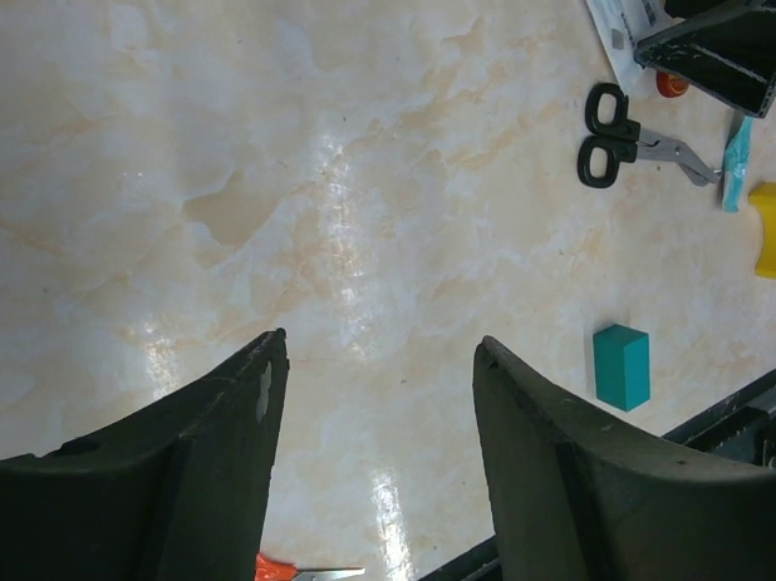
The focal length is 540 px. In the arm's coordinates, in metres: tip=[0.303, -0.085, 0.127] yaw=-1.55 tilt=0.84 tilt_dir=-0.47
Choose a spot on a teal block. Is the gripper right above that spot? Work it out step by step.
Teal block: pixel (619, 343)
Going straight down, the gripper lands at: (260, 289)
Error right in the picture ≈ 0.232 m
Error up in the picture ≈ -0.052 m
Picture right, in the arm's axes = (cos(yaw), sin(yaw)) = (cos(-1.55), sin(-1.55)) = (0.021, -1.000)
Picture up, in the arm's axes = (-sin(yaw), cos(yaw)) = (1.000, 0.021)
Move = error right × picture right + error up × picture up = 0.232 × (0.021, -1.000) + (-0.052) × (1.000, 0.021) = (-0.047, -0.233) m
Target = tip + move = (0.303, -0.085) + (-0.047, -0.233) = (0.256, -0.318) m
Length of the move = √((-0.047)² + (-0.233)²) = 0.238 m
Lined up (within 0.02 m)? 0.238 ≥ 0.02, so no
